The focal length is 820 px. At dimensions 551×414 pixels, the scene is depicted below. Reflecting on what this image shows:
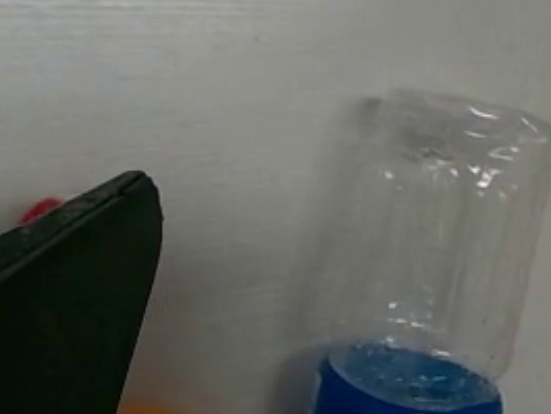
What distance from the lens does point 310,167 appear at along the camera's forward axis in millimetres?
297

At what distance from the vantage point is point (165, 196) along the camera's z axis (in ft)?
0.933

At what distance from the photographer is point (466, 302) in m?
0.325

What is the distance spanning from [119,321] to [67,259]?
2.4 cm

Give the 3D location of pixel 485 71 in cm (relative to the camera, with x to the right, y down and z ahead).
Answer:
(8.2, -5.3, 31.1)

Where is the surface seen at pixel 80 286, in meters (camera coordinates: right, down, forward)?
(-0.027, 0.011, 0.124)

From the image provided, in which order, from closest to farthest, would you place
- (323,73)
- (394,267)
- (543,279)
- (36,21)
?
(36,21) < (323,73) < (394,267) < (543,279)

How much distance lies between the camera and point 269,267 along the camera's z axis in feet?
0.980

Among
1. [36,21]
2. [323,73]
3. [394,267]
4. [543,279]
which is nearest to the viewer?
[36,21]

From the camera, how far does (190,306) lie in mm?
293

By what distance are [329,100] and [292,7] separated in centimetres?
3.6

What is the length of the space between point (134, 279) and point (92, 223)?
2.1cm

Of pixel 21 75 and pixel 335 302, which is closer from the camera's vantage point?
pixel 21 75

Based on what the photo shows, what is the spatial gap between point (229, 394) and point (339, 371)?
4.1 centimetres

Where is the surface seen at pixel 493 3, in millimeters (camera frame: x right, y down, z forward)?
(85, -80, 307)

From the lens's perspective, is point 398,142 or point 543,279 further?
point 543,279

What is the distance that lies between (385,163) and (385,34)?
1.90 inches

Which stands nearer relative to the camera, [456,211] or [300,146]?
[300,146]

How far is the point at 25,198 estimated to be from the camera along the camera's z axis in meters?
0.272

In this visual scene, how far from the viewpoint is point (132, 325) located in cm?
14.5

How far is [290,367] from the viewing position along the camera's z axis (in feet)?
1.007

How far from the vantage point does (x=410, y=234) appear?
31.3cm

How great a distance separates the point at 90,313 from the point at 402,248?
0.200m
